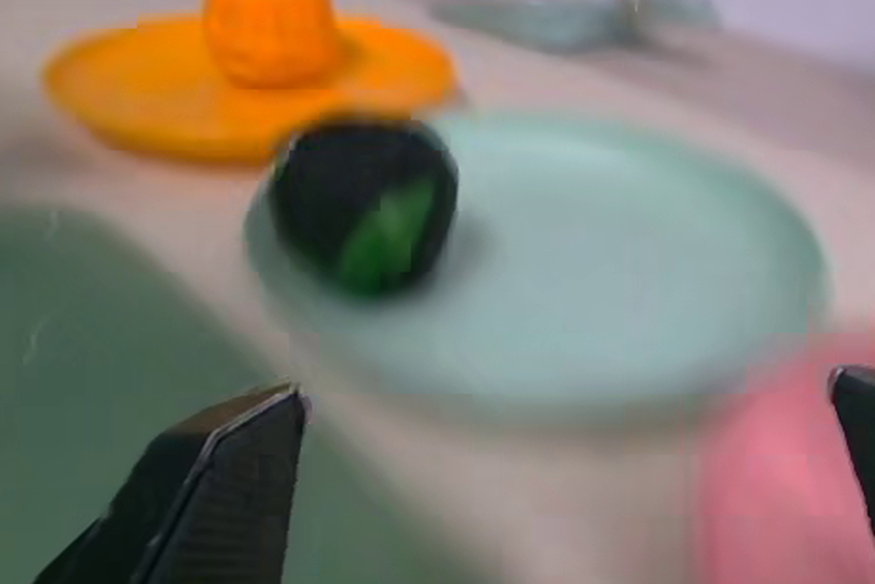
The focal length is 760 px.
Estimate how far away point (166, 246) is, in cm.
27.0
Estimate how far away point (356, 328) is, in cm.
23.2
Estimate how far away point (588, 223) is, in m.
0.298
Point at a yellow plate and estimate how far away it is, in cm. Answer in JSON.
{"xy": [145, 86], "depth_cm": 39.2}
